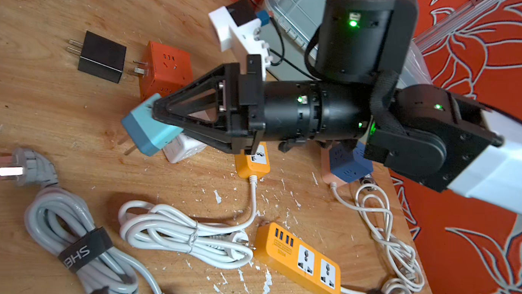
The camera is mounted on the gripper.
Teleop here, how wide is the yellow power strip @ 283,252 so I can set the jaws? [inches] 2.2 inches, roughly.
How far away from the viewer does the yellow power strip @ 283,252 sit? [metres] Somewhere near 0.375 metres.
